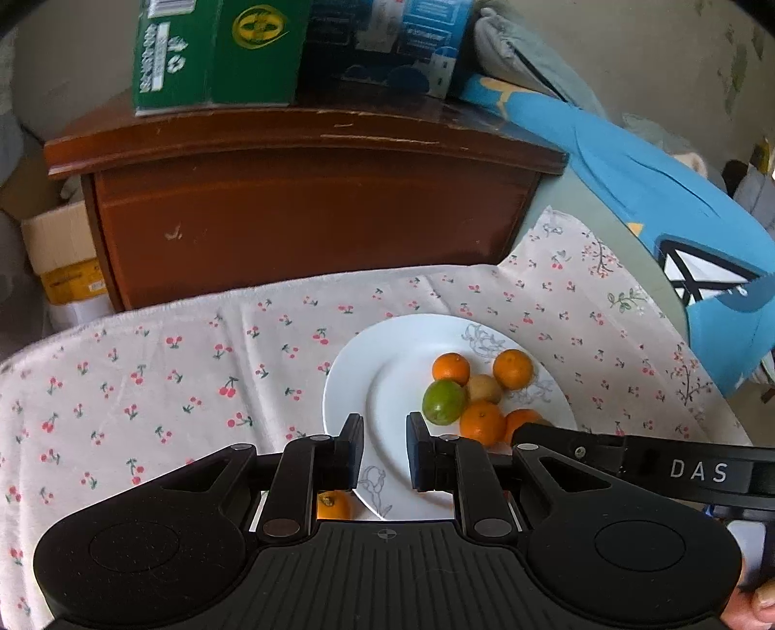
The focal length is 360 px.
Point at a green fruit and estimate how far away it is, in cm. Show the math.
Location: (445, 397)
Opposite edges: (436, 424), (451, 380)
Apparent size = √((451 - 436)² + (424 - 380)²) = 46 px
True size ≈ 3.2 cm
Depth = focal length · true size / apparent size = 360 · 3.2 / 46 = 25.0 cm
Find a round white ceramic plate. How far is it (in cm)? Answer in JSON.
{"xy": [380, 377], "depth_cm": 27.3}
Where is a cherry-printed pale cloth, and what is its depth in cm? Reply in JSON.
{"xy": [111, 403], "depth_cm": 20.4}
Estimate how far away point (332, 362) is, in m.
0.28
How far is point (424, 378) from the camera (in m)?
0.28
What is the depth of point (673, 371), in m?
0.27
